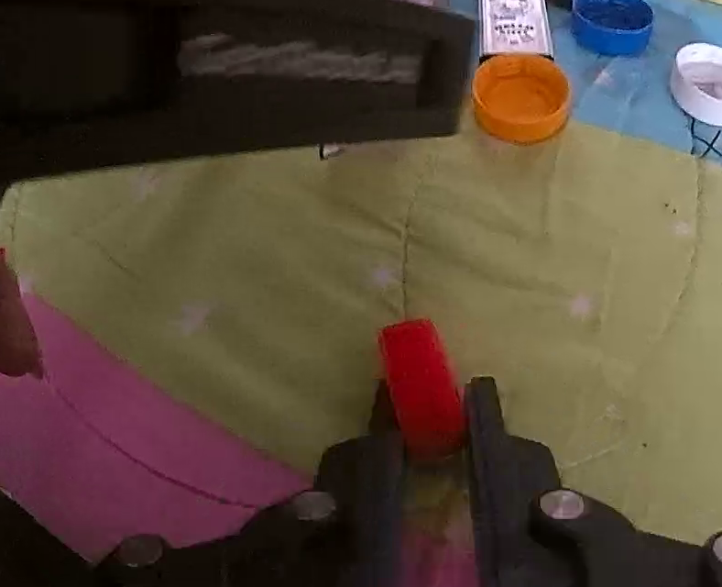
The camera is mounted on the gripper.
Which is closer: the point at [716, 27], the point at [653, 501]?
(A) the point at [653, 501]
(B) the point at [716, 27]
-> A
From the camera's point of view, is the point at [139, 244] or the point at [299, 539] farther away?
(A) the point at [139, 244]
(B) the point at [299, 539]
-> A
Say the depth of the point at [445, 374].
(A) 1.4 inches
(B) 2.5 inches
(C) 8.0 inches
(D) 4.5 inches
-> D
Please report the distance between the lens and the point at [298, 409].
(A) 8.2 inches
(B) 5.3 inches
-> B
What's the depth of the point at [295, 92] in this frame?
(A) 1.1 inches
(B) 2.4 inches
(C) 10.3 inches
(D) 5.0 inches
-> B
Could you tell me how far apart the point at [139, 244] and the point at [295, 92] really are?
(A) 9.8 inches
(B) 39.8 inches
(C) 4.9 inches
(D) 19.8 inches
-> C
